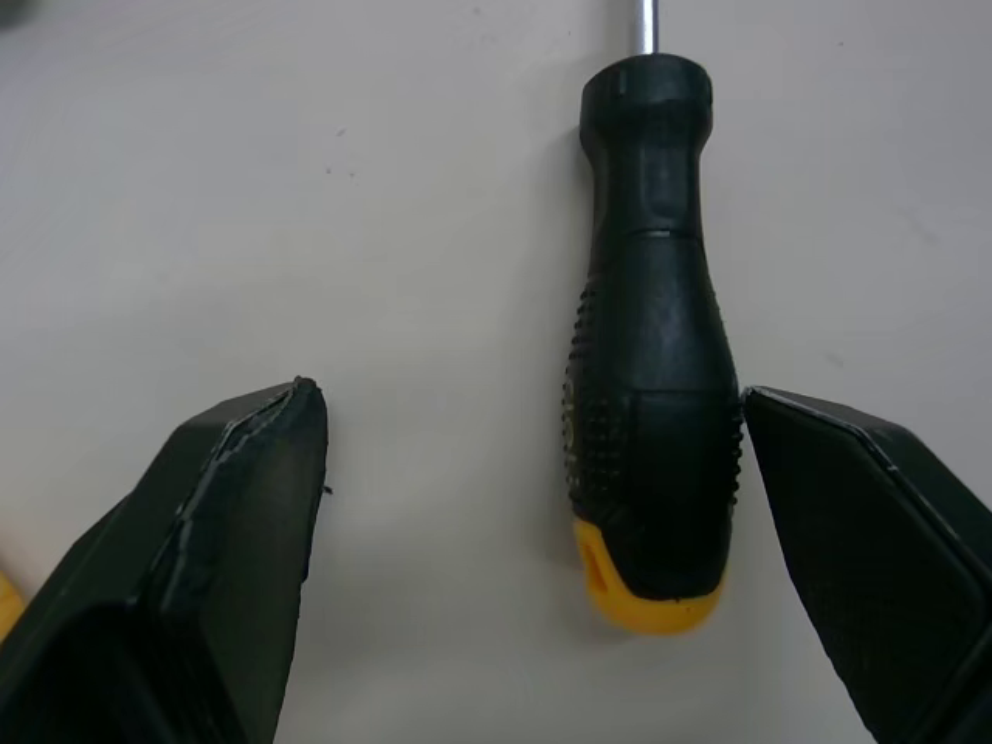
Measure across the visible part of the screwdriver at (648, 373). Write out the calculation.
Actual size ≈ 8.8 cm
Edges: (629, 58), (665, 632)
Apparent size = √((665 − 629)² + (632 − 58)²) = 575 px
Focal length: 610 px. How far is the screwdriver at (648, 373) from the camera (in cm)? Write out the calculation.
Distance = focal length × actual size / apparent size = 610 × 8.8 / 575 = 9.3 cm
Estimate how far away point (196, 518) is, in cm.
5.9
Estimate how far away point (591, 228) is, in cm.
10.8
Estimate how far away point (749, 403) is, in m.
0.09
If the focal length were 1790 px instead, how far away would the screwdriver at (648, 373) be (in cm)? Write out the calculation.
Distance = focal length × actual size / apparent size = 1790 × 8.8 / 575 = 27.4 cm
